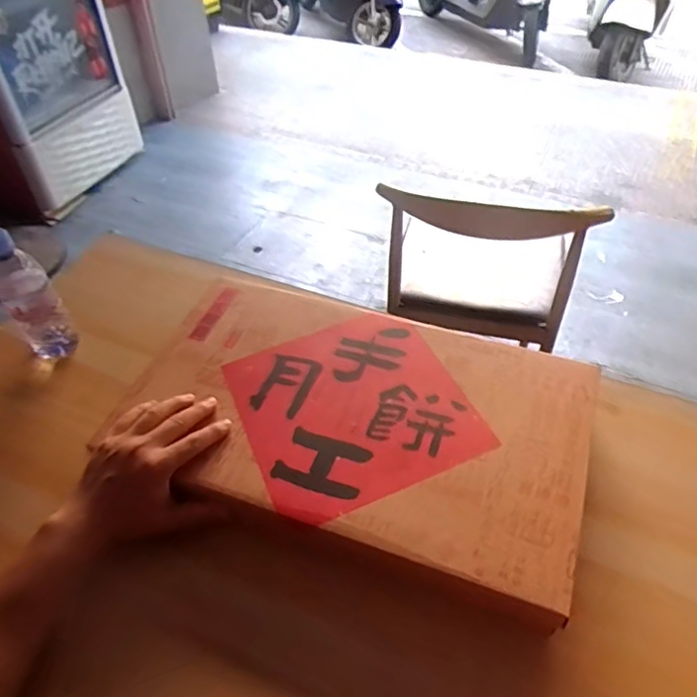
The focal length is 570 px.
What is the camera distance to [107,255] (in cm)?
82.0

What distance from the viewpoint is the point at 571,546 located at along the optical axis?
494 mm

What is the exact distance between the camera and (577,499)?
20.51 inches

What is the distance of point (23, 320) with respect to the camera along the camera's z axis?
2.369 ft

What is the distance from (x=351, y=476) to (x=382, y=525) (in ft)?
0.187

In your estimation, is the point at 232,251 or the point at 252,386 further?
the point at 232,251

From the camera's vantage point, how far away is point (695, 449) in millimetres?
628

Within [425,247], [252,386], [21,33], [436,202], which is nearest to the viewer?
[252,386]

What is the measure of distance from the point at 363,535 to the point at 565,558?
0.573 ft

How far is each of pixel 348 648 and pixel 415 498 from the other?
0.143 meters

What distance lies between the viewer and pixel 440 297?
132.4cm

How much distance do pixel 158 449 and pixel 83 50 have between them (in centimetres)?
249.3

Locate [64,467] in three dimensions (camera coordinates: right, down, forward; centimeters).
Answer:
(-35.0, 14.7, 70.0)

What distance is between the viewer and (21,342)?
2.479ft

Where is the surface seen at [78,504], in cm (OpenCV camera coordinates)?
(-25.1, 14.5, 52.8)

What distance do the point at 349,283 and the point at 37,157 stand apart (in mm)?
1305

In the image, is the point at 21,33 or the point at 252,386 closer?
the point at 252,386

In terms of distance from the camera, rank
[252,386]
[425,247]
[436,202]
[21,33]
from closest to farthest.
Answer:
[252,386] → [436,202] → [425,247] → [21,33]

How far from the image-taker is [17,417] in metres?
0.716

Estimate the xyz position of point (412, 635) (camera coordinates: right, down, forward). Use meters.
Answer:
(0.056, 0.253, 0.501)

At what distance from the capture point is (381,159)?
273.4 cm

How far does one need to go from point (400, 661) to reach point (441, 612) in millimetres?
54

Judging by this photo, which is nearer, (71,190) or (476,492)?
(476,492)
